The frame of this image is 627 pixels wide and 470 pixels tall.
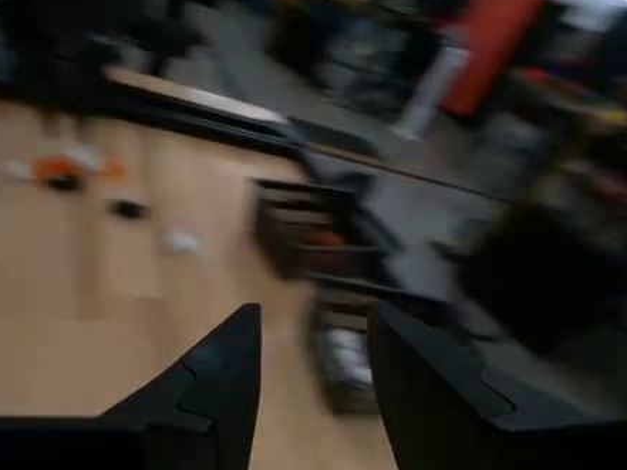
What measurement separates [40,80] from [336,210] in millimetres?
352

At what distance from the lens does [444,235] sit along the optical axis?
2.991 m

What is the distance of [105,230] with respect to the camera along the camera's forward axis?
1.281 feet

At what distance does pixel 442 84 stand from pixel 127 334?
4425mm

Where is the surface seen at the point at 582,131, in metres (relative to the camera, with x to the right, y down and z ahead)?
(1.394, -0.542, 2.544)

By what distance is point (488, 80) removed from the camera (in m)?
4.215

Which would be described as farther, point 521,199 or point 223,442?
point 521,199

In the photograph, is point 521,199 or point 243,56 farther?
point 243,56

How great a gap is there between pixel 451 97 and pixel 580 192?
79.97 inches

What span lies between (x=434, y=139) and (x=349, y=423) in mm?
4603

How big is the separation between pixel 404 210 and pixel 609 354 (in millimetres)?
1324

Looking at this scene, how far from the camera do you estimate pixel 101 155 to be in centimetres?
47.7

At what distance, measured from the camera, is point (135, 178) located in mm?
475

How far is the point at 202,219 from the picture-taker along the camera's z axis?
0.474 metres

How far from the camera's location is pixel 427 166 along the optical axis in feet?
13.104

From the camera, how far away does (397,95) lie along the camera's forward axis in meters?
4.433

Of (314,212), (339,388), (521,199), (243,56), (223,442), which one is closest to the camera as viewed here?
(223,442)

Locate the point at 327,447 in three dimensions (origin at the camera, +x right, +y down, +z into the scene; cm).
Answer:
(0.9, 15.0, 32.5)

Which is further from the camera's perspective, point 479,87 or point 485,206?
point 479,87

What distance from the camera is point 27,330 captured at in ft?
0.924

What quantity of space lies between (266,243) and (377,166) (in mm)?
3104

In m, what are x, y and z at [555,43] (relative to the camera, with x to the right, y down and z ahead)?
(1.961, -1.569, 3.964)

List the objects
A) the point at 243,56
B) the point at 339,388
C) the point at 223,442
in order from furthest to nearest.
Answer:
the point at 243,56, the point at 339,388, the point at 223,442
